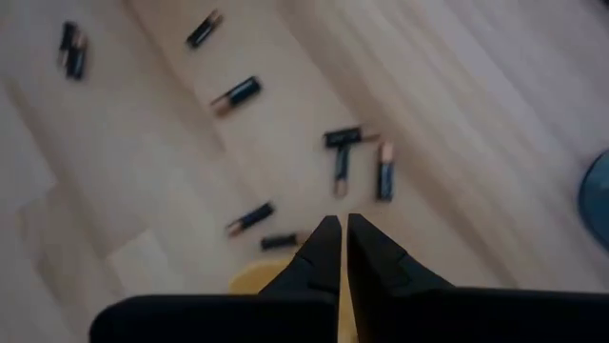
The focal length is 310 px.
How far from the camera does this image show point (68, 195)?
0.875ft

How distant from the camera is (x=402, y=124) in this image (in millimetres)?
278

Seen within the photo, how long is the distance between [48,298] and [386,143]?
0.311 m

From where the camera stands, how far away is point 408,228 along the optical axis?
262 mm

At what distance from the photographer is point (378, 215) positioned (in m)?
0.264

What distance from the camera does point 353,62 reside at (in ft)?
0.948

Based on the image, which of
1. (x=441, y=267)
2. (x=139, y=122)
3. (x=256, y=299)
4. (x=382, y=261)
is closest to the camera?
(x=256, y=299)

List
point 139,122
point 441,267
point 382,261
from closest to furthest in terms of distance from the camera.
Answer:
point 382,261 < point 441,267 < point 139,122

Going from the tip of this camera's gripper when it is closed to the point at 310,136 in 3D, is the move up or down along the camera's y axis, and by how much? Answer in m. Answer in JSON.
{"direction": "up", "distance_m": 0.051}

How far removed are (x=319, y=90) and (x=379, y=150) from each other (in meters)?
0.077

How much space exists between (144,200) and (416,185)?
23.6cm

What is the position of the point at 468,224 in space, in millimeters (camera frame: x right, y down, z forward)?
(139, 43, 263)

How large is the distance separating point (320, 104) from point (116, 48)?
0.662ft

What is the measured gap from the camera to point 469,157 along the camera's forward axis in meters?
0.273

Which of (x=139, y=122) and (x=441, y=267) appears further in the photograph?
(x=139, y=122)

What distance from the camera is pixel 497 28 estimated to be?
0.296m

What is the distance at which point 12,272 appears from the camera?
0.838ft

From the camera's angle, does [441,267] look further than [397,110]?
No

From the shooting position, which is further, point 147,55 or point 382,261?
point 147,55

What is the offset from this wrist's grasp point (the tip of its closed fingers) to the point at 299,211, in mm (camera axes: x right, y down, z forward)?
(-17, 14, 155)

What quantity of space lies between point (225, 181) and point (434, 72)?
216 mm

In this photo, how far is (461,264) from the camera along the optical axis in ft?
0.843

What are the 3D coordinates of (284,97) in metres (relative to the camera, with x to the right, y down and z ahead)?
(-0.020, -0.069, 0.282)

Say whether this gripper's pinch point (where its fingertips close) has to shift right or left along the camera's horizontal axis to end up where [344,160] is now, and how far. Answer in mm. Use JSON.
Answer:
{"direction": "right", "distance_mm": 22}

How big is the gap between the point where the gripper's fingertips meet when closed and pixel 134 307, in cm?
8.0

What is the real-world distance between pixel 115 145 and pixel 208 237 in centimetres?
12.0

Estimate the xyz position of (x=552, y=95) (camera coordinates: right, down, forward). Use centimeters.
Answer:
(22.8, -7.2, 28.4)
